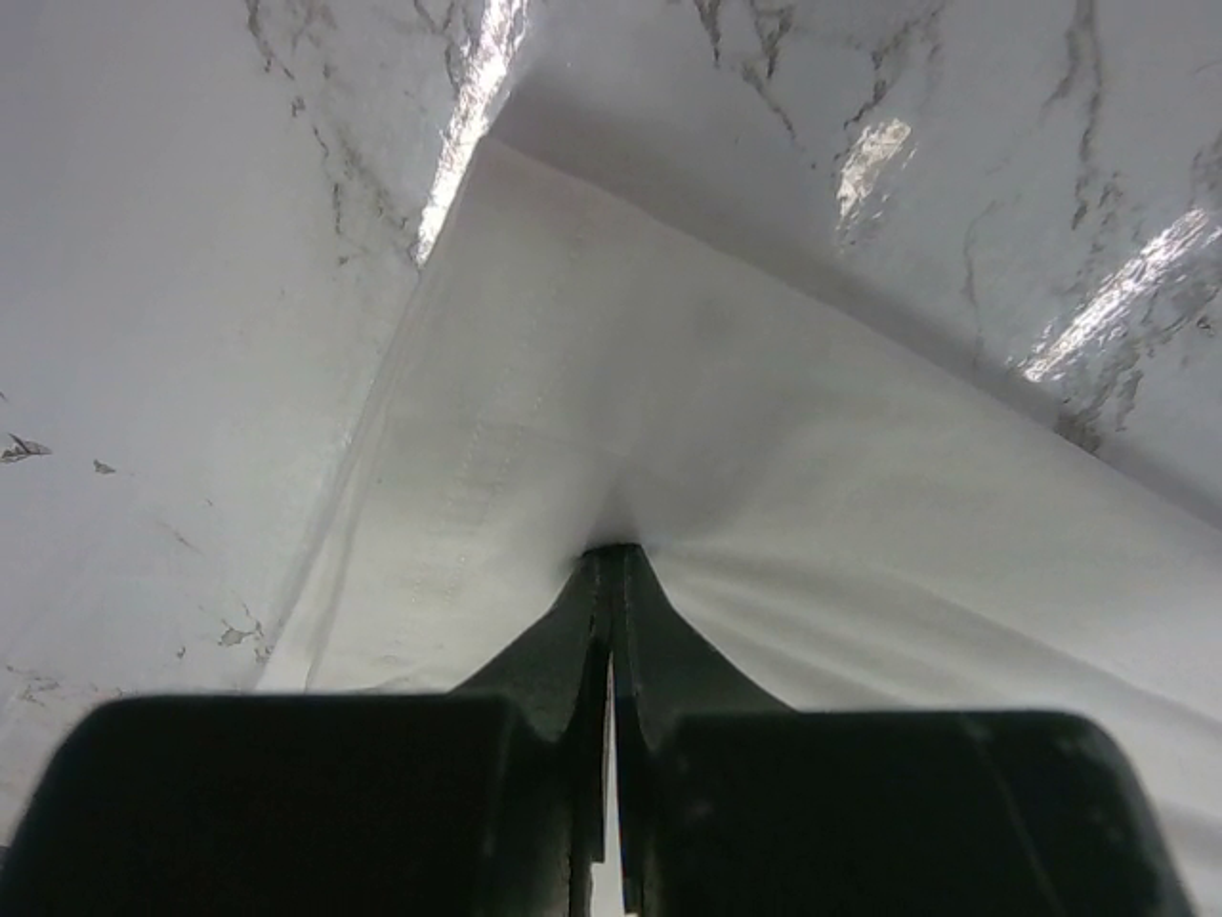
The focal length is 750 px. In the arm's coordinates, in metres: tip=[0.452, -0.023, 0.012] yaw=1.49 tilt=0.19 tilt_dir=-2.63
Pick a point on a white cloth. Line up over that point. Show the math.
White cloth: at (881, 539)
Going straight down, the gripper lands at: (613, 554)
Gap right in the picture: about 0.049 m
Gap up in the picture: about 0.011 m
Picture right, in the arm's axes = (cos(yaw), sin(yaw)) = (cos(1.49), sin(1.49)) = (0.081, 0.997)
Picture up, in the arm's axes = (-sin(yaw), cos(yaw)) = (-0.997, 0.081)
Move = gap right * picture right + gap up * picture up = 0.049 * (0.081, 0.997) + 0.011 * (-0.997, 0.081) = (-0.007, 0.050) m
New position = tip + move = (0.452, -0.023) + (-0.007, 0.050) = (0.445, 0.027) m
Distance to move = sqrt((-0.007)^2 + 0.050^2) = 0.050 m
Lined up to begin with (within 0.02 m)? 0.050 >= 0.02, so no
